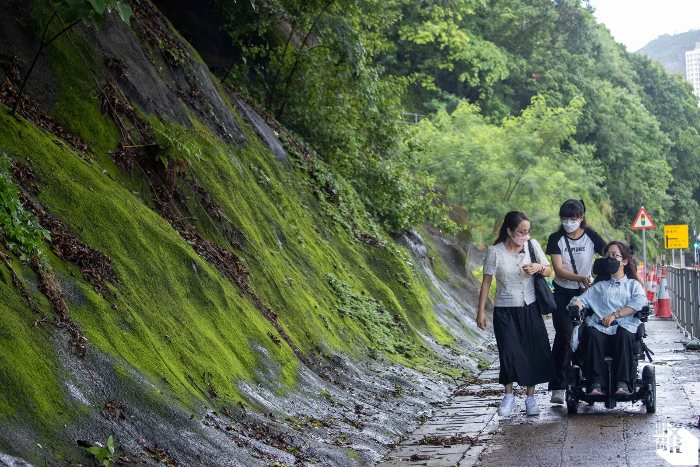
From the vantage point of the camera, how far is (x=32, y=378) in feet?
14.1

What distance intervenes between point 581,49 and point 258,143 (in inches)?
1690

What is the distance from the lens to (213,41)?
16172 millimetres

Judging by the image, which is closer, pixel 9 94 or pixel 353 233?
pixel 9 94

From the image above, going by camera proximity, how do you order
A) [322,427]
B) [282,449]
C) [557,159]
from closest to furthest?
[282,449] → [322,427] → [557,159]

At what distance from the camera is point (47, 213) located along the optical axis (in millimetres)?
6062

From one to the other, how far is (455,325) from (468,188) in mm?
14877

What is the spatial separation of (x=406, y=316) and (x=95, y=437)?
9.49 meters

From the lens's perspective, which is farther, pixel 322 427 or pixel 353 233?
pixel 353 233

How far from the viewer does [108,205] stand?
676cm

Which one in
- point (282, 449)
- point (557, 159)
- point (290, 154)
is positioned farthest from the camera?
point (557, 159)

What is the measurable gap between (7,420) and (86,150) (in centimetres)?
448

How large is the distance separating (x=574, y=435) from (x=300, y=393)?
2.57 m

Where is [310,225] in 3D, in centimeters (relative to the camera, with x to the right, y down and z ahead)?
(-68, -15, 1296)

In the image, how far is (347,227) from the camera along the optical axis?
1465 cm

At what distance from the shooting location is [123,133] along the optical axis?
28.2 ft

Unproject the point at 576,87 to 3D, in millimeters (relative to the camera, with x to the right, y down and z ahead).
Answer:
(13981, -8979, 46094)

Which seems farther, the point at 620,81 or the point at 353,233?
the point at 620,81

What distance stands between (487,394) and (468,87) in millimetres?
37829

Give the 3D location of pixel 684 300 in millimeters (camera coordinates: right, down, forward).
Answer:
(6923, 1382, 15461)

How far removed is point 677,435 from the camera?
20.6ft

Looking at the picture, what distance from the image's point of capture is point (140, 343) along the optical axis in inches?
219

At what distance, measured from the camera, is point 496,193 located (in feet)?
98.5
